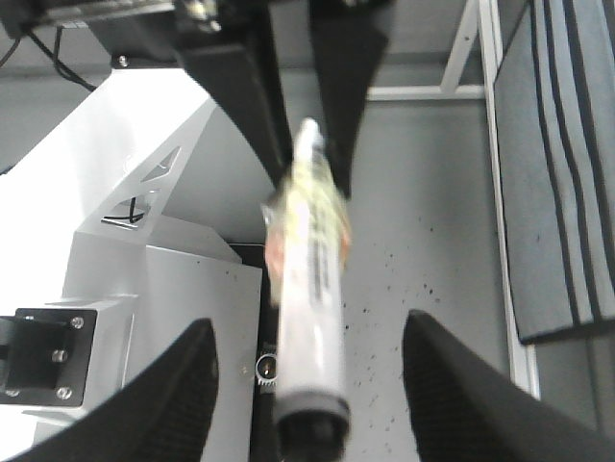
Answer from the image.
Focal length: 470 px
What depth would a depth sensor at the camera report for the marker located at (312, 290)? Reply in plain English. 108 mm, roughly.
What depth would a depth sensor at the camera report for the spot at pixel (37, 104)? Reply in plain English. 1290 mm, roughly.
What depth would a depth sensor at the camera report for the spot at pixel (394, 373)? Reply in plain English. 1020 mm, roughly.
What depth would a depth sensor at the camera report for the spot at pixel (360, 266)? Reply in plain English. 1094 mm, roughly.
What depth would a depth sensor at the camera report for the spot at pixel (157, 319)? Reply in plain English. 607 mm, roughly.
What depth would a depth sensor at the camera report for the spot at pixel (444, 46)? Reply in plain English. 1083 mm, roughly.
